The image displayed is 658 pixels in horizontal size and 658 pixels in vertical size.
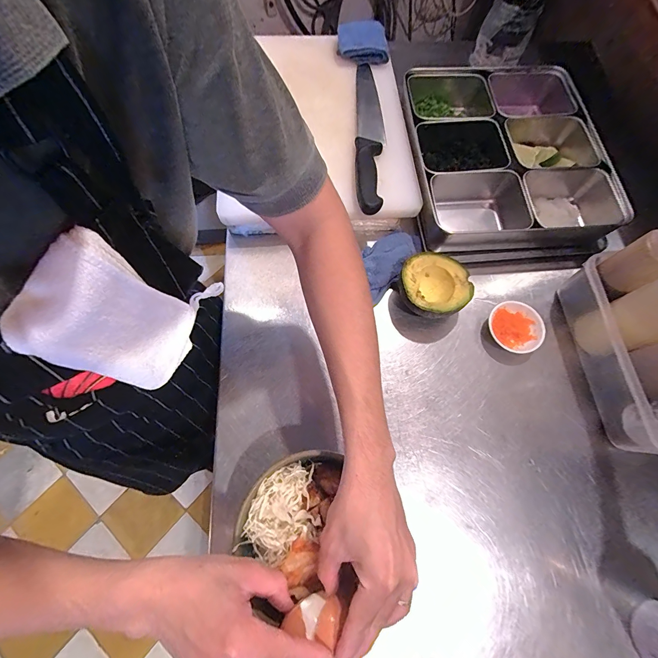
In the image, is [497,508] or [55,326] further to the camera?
[497,508]

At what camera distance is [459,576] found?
0.36 meters

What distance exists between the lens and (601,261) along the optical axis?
402mm

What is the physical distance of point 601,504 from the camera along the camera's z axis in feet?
1.29

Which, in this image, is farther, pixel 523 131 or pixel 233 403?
pixel 523 131

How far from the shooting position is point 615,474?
1.332ft

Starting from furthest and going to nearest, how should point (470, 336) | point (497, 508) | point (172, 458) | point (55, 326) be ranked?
point (172, 458)
point (470, 336)
point (497, 508)
point (55, 326)

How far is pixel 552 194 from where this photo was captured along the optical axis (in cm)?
51.0

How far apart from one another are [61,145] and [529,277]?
550 mm

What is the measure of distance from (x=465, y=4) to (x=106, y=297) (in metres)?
1.26

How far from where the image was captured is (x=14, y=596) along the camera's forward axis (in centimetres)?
22.5

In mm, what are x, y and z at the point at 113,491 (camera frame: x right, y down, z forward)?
(-732, 554, 1103)

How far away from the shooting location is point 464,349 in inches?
17.77

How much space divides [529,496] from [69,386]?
0.50 meters

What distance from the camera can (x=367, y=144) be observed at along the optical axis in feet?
1.62

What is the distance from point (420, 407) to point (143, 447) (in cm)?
41.7

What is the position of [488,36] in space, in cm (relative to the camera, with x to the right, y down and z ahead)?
(28.5, -52.0, 57.8)

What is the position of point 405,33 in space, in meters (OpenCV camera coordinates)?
(0.227, -0.883, 0.971)

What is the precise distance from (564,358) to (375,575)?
404mm

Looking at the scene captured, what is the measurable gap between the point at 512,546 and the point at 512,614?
0.06 meters

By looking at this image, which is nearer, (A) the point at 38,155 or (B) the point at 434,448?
(A) the point at 38,155

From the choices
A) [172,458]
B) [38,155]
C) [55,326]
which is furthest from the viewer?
[172,458]

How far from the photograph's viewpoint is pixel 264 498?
324 mm
